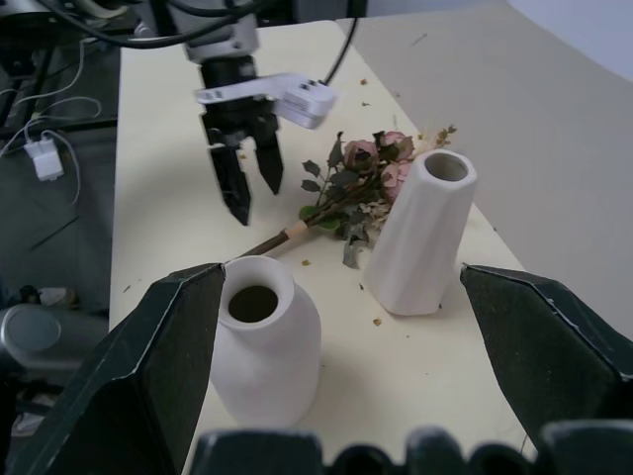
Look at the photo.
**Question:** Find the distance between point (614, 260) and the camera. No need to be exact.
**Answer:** Approximately 413 mm

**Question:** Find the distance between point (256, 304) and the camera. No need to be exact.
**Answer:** Approximately 229 mm

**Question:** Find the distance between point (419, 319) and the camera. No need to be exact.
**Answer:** Approximately 359 mm

